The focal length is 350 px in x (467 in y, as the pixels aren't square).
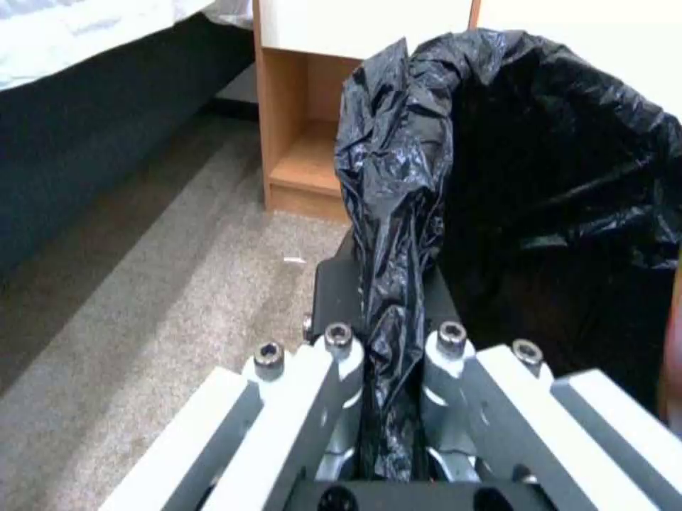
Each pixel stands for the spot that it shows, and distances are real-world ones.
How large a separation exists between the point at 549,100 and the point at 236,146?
3.134 ft

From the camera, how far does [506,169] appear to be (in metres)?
0.171

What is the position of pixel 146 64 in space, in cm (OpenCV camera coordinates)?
(-28.6, -21.1, 50.9)

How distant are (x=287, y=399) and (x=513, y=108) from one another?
0.452 ft

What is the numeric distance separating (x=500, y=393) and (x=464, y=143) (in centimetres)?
10.4

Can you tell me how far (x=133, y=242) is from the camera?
71.5cm

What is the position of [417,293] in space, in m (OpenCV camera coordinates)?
(0.021, 0.008, 0.096)

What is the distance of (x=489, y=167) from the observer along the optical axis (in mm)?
169

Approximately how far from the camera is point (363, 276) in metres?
0.104

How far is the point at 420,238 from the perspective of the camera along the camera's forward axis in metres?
0.105

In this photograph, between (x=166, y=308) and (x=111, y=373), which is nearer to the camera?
(x=111, y=373)

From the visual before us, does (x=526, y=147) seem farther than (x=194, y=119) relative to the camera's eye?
No

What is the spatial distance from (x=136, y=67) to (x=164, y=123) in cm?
9.2

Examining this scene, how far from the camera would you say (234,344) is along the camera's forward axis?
566 millimetres

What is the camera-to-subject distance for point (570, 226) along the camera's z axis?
0.181 m

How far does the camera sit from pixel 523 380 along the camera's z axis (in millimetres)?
74

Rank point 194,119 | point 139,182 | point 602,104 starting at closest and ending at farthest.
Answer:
1. point 602,104
2. point 139,182
3. point 194,119

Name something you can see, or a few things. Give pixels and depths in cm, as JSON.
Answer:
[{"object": "black liner", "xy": [398, 213], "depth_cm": 9.8}]
